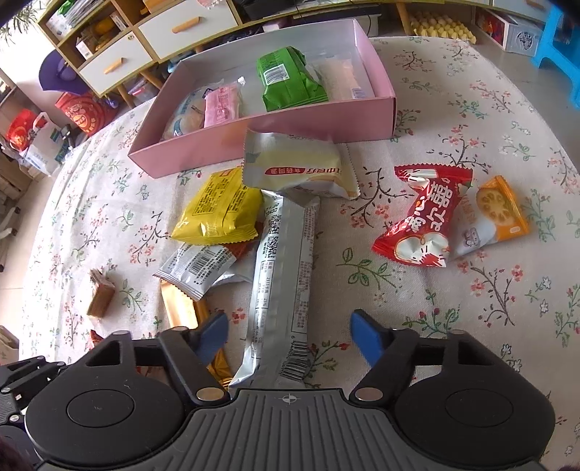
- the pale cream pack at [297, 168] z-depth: 0.186 m
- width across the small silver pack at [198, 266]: 0.038 m
